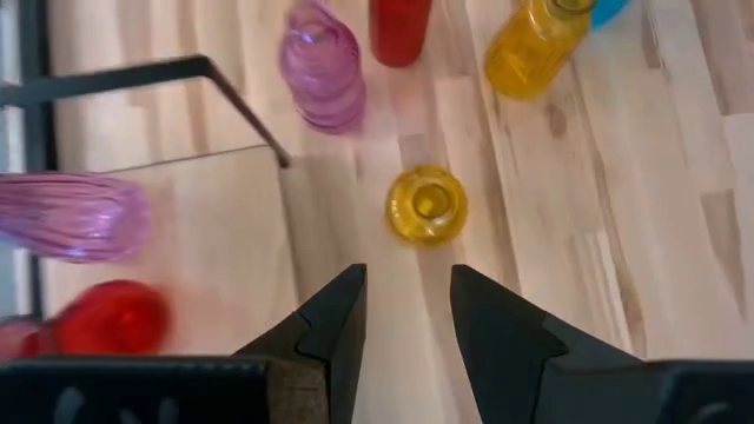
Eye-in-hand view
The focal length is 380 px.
less depth (the shelved pink vase near [74, 216] vs the red vase near [394, 28])	the shelved pink vase
the yellow vase near [428, 204] - width	0.056m
